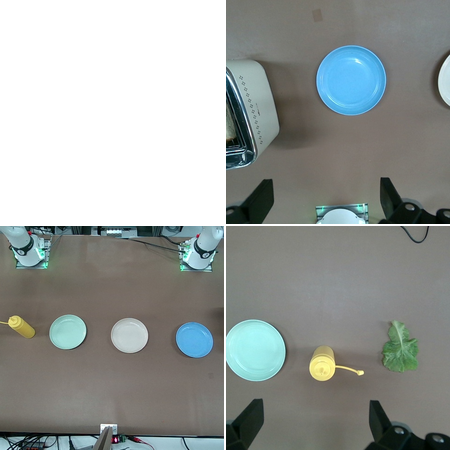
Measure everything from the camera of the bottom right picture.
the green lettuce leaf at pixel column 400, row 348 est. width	11.0 centimeters
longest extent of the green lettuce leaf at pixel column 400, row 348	15.8 centimeters
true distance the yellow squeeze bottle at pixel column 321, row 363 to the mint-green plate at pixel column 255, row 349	28.3 centimeters
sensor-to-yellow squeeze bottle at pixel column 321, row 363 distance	42.4 centimeters
